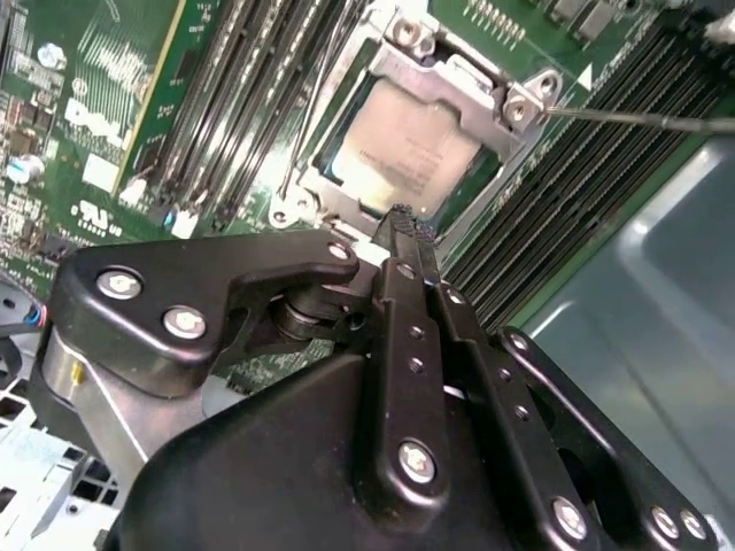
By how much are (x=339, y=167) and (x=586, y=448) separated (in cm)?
11.7

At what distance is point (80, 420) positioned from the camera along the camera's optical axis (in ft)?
0.245

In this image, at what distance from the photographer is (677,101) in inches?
6.16

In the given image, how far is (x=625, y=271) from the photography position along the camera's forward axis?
0.175 m

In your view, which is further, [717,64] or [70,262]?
[717,64]

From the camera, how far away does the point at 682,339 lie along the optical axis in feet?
0.463

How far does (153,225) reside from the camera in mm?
186

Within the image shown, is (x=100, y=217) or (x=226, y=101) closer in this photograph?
(x=226, y=101)

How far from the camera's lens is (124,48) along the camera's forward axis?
0.152 m

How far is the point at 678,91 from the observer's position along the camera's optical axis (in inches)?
6.08

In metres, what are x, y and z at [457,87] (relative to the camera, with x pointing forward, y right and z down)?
(0.152, 0.031, -0.062)

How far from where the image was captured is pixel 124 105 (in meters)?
0.162

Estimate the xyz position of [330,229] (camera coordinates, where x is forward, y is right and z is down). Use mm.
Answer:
(179, -14, -17)

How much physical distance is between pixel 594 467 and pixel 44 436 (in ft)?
0.808

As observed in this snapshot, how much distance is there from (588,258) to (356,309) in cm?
12.3

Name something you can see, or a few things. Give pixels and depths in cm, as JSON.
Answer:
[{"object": "cpu", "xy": [401, 142], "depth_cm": 16.3}, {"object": "thin metal lever", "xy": [643, 118], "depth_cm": 16.0}]

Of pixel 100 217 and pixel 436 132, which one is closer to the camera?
pixel 436 132
